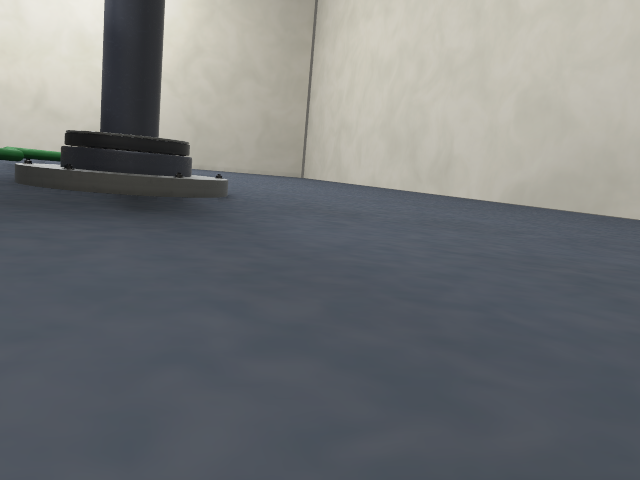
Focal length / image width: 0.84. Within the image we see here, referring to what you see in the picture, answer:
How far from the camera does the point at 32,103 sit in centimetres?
595.6

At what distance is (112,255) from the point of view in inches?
18.61

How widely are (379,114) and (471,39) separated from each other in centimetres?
143.2

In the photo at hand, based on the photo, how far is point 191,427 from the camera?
0.587 ft

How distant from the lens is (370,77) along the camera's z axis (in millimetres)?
5225

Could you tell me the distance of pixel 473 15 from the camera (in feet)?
11.988

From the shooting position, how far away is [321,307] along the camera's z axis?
353 mm

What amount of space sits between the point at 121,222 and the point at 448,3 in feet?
12.678

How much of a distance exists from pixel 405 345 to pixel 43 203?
77.5 cm

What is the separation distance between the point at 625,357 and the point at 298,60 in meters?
6.969

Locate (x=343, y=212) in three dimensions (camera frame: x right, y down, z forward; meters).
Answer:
(0.055, -0.064, 1.260)

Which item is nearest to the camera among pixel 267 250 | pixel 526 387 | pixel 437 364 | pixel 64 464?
pixel 64 464

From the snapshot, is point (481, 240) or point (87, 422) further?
point (481, 240)

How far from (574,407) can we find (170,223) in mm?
618

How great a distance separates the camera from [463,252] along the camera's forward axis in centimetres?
70.5

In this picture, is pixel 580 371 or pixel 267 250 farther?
pixel 267 250

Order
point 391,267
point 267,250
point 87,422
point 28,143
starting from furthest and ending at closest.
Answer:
point 28,143 > point 267,250 > point 391,267 > point 87,422

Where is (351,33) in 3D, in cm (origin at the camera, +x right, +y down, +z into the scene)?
(33.6, -220.3, 573.7)

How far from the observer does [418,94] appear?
4.323 metres

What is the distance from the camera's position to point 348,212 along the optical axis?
4.182 feet

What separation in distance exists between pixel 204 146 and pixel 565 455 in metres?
6.727

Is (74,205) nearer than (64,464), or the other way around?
(64,464)

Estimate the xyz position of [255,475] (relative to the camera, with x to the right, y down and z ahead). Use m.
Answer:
(-0.018, 0.068, 0.154)
